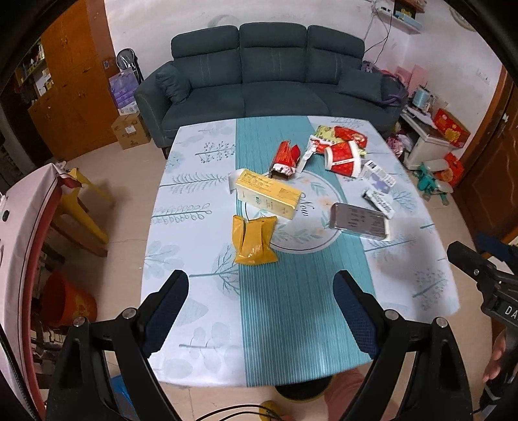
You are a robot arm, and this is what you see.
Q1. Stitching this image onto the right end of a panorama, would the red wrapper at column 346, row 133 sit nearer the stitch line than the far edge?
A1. no

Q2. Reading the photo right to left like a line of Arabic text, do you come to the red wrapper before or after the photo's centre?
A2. before

